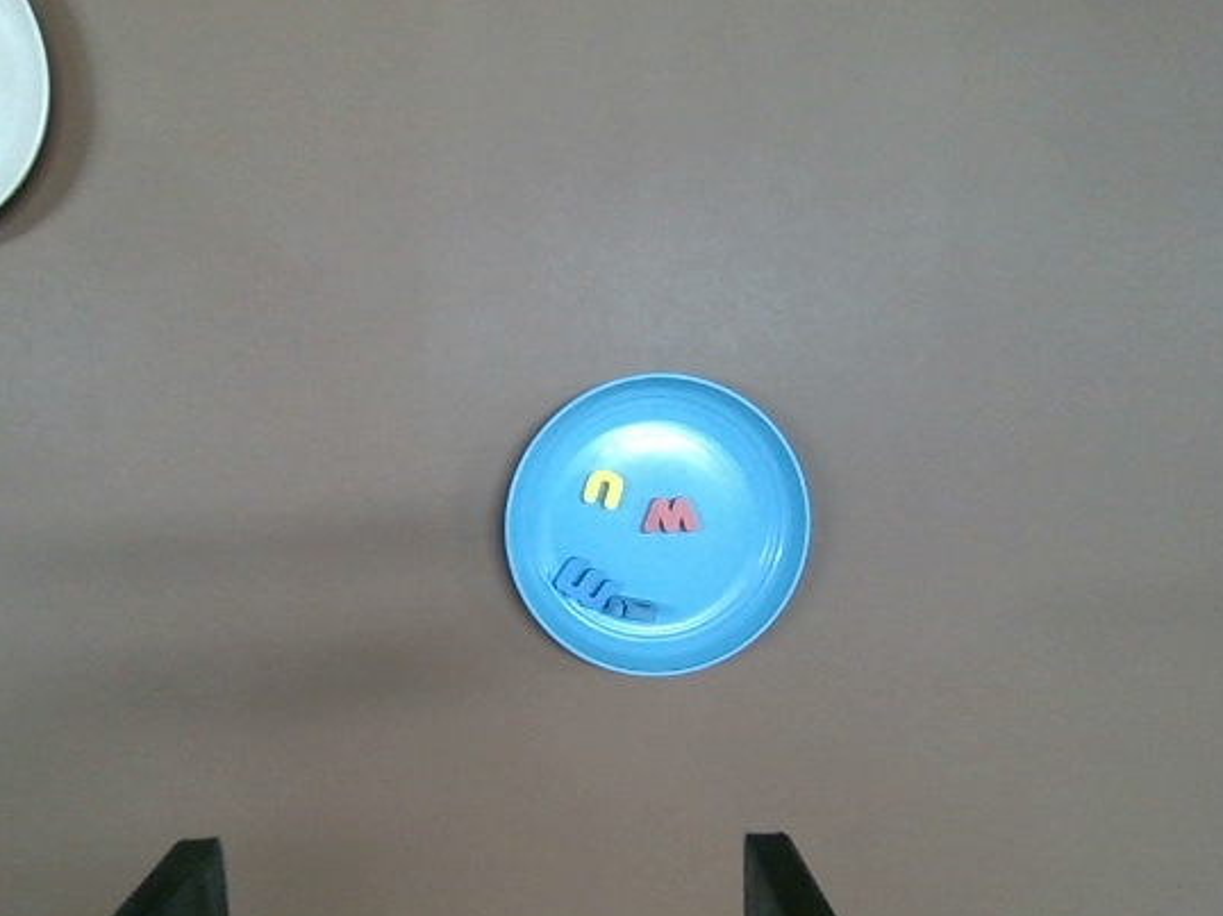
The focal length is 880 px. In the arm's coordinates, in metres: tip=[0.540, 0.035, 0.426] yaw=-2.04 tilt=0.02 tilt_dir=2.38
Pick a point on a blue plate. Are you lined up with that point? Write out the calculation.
Blue plate: at (655, 528)
Where the gripper would land: (526, 533)
Error right in the picture ≈ 0.086 m
Error up in the picture ≈ 0.000 m
Picture right, in the arm's axes = (cos(yaw), sin(yaw)) = (cos(-2.04), sin(-2.04)) = (-0.452, -0.892)
Picture up, in the arm's axes = (-sin(yaw), cos(yaw)) = (0.892, -0.452)
Move = error right × picture right + error up × picture up = 0.086 × (-0.452, -0.892) + 0.000 × (0.892, -0.452) = (-0.039, -0.077) m
Goal = tip + move = (0.540, 0.035) + (-0.039, -0.077) = (0.501, -0.042) m
Length of the move = √((-0.039)² + (-0.077)²) = 0.086 m
Lined up (within 0.02 m)? 0.086 ≥ 0.02, so no
